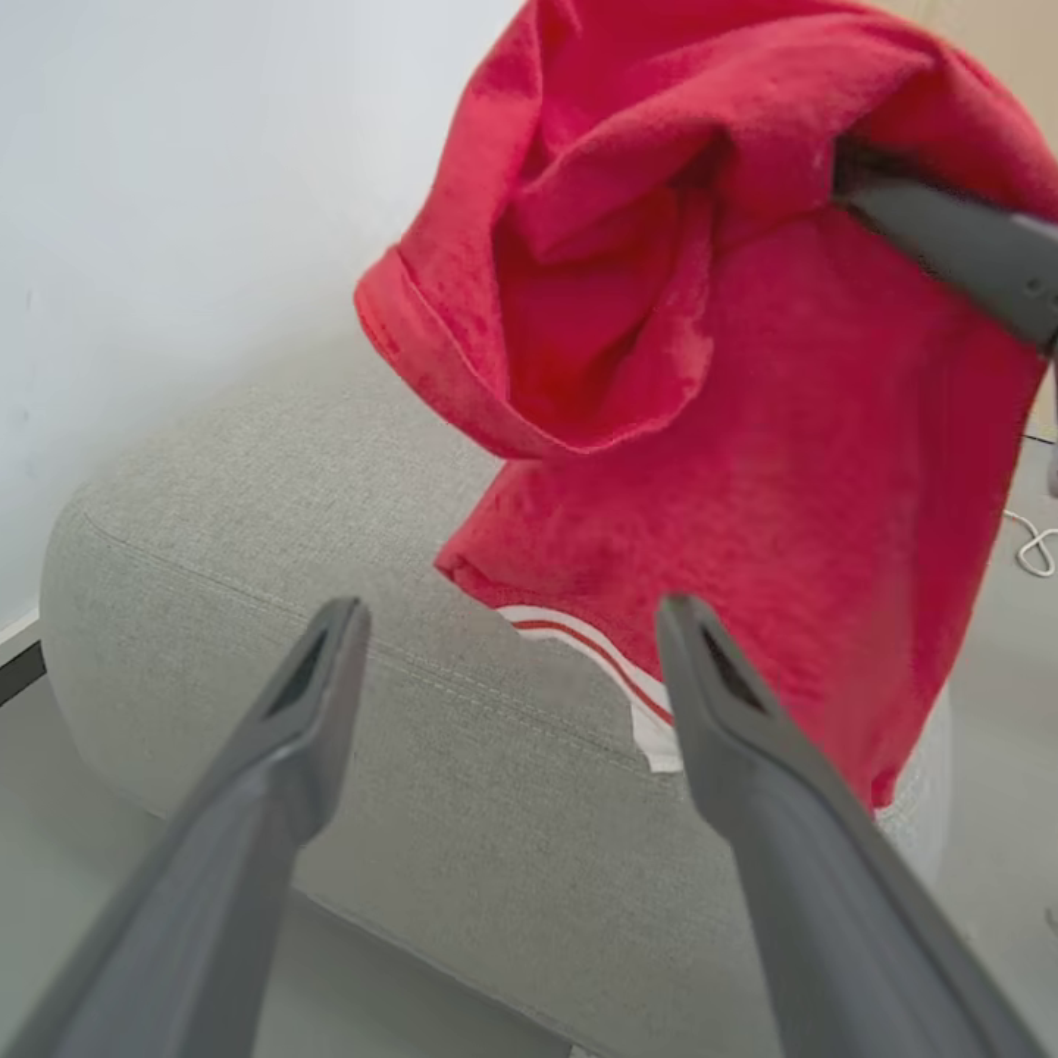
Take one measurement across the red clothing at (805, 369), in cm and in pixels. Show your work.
True span ≈ 16.5 cm
Edges: (436, 178), (1009, 475)
Span in pixels = √((1009 − 436)² + (475 − 178)²) = 645 px
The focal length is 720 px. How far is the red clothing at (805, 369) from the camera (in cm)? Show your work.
Distance from the camera = focal length × true span / span in pixels = 720 × 16.5 / 645 = 18.4 cm
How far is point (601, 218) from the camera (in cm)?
17.1
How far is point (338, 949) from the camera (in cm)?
55.6
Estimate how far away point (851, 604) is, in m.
0.210
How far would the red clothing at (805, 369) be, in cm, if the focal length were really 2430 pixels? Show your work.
Distance from the camera = focal length × true span / span in pixels = 2430 × 16.5 / 645 = 62.2 cm
